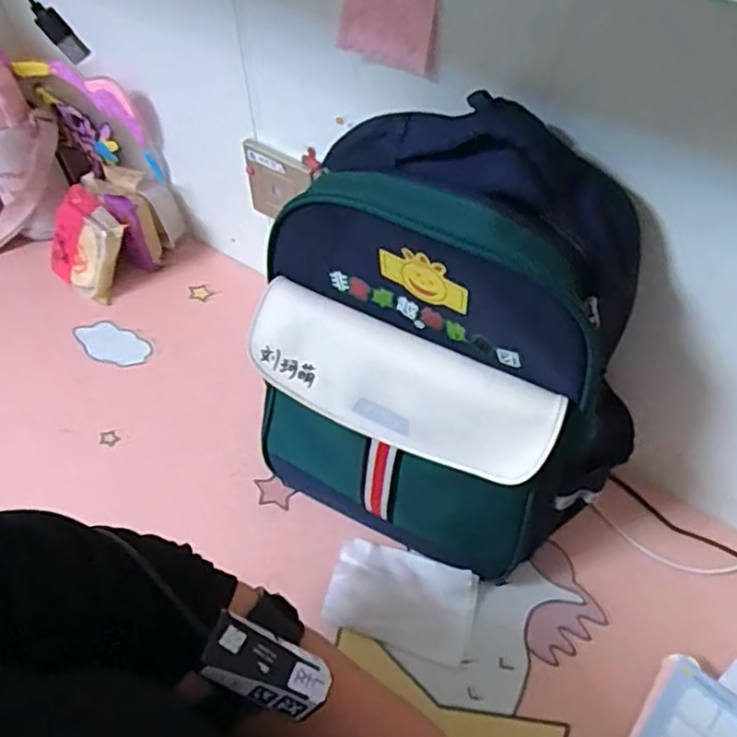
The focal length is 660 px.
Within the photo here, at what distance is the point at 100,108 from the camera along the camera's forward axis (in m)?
0.75

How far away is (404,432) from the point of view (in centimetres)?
49.0

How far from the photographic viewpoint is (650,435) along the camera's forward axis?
1.973ft

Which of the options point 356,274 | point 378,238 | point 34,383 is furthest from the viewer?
point 34,383

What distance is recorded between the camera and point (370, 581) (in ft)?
1.96

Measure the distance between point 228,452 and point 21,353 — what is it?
0.980ft

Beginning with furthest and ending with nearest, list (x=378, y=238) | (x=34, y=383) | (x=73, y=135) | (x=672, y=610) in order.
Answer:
(x=73, y=135) > (x=34, y=383) > (x=672, y=610) > (x=378, y=238)

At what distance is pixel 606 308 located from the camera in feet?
1.44

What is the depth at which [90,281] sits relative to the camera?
0.81m

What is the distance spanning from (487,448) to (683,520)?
11.58 inches

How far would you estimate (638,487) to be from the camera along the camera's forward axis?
641 millimetres

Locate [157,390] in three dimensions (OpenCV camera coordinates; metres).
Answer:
(-0.237, 0.024, 0.740)

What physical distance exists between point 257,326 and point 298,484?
0.20 metres

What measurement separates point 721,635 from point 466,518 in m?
0.25

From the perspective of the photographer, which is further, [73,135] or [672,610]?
[73,135]

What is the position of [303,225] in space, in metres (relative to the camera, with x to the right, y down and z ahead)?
(-0.045, -0.100, 0.462)

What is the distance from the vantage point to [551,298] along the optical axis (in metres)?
0.40

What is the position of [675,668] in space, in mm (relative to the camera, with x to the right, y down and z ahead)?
(247, 241, 529)

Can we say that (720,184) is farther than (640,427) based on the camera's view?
No

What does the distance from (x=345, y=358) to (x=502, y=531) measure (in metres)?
0.19

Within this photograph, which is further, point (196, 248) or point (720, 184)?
point (196, 248)

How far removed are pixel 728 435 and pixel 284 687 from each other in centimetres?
44.1

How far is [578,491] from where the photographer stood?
52.4cm
